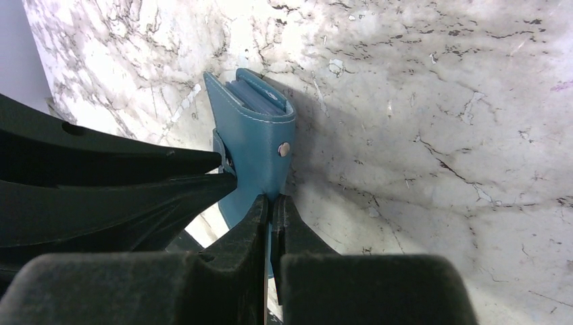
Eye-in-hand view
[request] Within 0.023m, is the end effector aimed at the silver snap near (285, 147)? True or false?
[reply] false
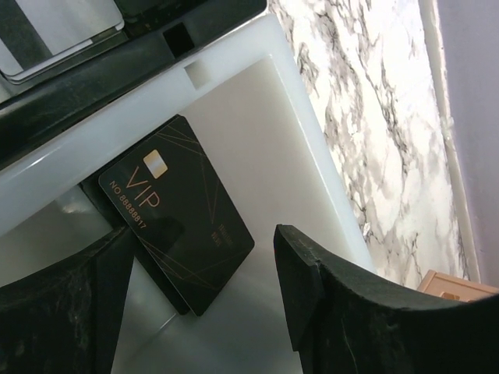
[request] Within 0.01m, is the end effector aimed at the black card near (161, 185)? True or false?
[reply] false
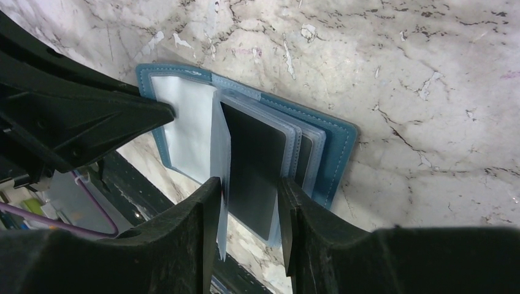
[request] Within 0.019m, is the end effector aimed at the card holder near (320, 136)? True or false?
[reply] false
